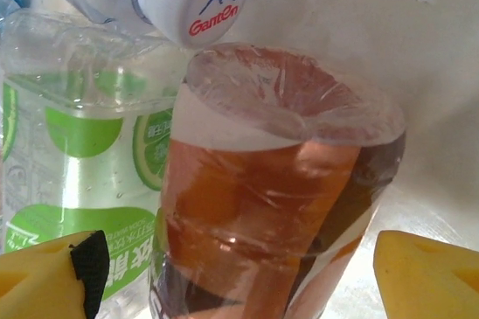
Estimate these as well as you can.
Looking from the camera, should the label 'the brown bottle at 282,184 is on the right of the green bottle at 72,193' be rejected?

no

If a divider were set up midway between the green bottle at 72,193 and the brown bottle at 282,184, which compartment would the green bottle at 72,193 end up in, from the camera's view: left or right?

left

